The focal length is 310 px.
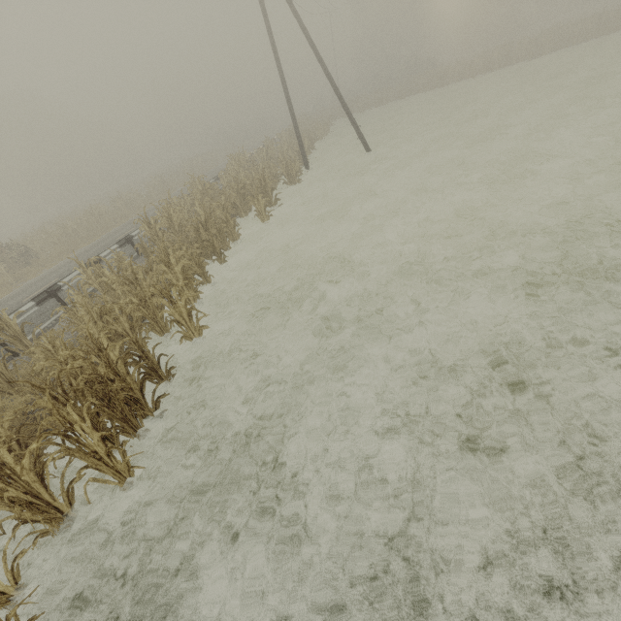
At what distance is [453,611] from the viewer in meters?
2.65

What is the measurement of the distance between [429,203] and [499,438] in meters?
8.24

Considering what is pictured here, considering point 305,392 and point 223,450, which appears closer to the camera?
point 223,450

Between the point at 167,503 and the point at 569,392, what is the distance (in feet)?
17.8

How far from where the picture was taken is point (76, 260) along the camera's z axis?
28.2ft

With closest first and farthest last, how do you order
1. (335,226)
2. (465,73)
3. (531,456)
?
(531,456)
(335,226)
(465,73)

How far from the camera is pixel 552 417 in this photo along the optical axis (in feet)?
12.1

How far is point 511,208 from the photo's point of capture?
26.7 feet

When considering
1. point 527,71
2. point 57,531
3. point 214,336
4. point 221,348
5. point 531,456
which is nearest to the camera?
point 531,456

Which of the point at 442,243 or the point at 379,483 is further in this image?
the point at 442,243

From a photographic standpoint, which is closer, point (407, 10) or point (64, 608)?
point (64, 608)

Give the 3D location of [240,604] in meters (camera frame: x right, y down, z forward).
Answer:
(-0.70, 2.95, 3.11)

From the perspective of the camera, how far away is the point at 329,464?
13.2 feet

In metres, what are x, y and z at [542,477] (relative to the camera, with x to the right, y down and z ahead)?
(2.42, 1.74, 3.24)

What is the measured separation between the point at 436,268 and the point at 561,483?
4661 millimetres

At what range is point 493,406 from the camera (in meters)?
4.01

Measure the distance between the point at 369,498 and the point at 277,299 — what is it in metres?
5.19
